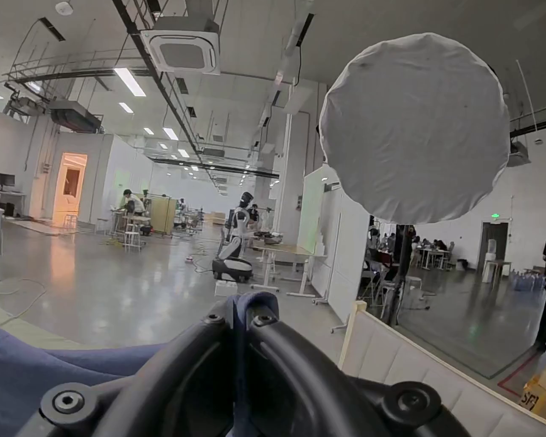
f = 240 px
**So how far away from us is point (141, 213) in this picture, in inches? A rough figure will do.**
221 inches

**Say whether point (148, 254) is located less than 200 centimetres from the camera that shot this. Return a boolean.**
False

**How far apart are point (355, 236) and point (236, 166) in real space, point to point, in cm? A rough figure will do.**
514 centimetres

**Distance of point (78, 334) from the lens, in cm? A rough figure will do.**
145 centimetres

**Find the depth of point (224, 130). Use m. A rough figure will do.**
7.22 metres

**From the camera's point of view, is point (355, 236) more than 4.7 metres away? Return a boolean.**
False

